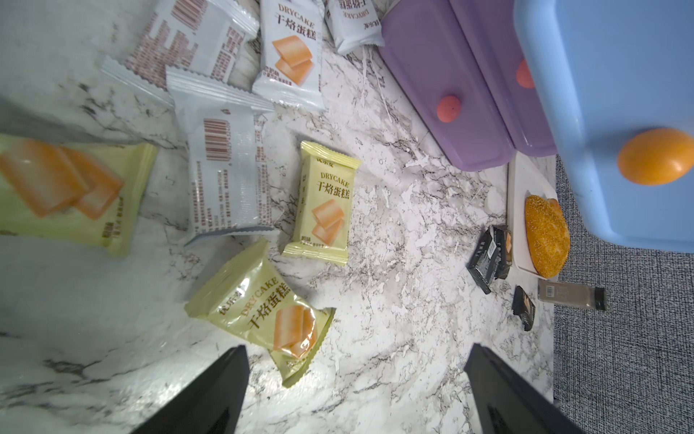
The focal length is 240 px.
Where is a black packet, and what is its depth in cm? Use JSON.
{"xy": [524, 308], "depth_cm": 42.7}
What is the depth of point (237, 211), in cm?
14.1
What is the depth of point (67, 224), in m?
0.097
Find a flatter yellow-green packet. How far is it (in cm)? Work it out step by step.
Pixel: (247, 300)
Edges: (219, 269), (310, 360)
Span in the image = √((310 - 219)² + (360 - 269)²) = 129 px
Real span ≈ 7.8 cm
Depth = focal length · real span / span in the image = 240 · 7.8 / 129 = 14.5 cm
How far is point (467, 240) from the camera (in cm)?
34.6
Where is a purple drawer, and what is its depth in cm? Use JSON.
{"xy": [427, 55], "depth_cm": 22.6}
